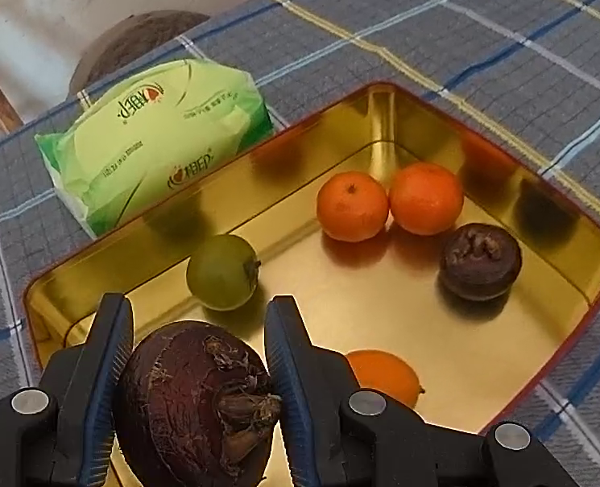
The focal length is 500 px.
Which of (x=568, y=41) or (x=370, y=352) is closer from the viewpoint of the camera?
(x=370, y=352)

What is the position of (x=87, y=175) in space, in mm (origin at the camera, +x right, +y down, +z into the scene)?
(-118, -37, 258)

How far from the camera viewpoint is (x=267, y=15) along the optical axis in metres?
0.45

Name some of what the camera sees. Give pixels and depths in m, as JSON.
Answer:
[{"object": "dark purple mangosteen", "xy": [194, 427], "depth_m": 0.088}, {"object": "gold-lined red tin", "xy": [355, 302], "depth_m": 0.253}, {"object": "green fruit", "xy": [222, 274], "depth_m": 0.234}]

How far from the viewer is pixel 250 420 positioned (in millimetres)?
92

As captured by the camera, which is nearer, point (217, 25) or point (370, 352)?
point (370, 352)

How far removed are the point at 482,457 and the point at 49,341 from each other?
211 mm

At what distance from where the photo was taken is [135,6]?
89.9 cm

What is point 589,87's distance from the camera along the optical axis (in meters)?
0.33

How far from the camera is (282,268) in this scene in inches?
10.64

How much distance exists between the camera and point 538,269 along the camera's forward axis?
0.802 feet

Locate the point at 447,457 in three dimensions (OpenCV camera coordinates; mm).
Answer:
(26, 36, 77)

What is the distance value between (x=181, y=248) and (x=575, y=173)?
9.65 inches

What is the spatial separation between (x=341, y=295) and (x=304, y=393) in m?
0.17

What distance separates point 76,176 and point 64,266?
59 millimetres

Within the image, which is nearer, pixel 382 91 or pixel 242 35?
pixel 382 91

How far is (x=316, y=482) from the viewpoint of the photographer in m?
0.07

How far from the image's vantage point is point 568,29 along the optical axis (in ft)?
1.23
